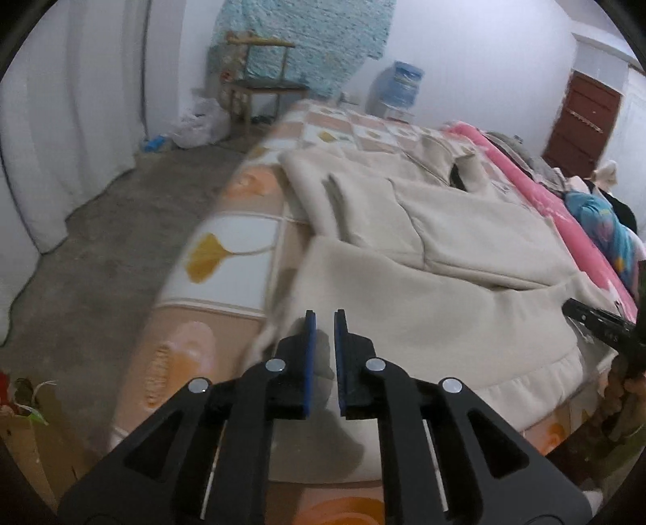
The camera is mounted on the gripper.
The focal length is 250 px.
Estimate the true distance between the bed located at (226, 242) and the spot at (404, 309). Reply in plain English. The actual distance between the bed located at (226, 242) and the spot at (404, 309) is close to 14.3 cm.
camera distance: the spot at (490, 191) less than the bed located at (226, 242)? No
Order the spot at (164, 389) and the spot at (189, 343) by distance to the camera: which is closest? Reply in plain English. Between the spot at (164, 389) and the spot at (189, 343), the lens is nearest to the spot at (164, 389).
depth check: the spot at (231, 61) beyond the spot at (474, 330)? Yes
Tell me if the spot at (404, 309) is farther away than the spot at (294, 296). Yes
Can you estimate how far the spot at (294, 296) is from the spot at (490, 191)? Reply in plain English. The distance of the spot at (490, 191) from the spot at (294, 296) is about 40.4 cm.
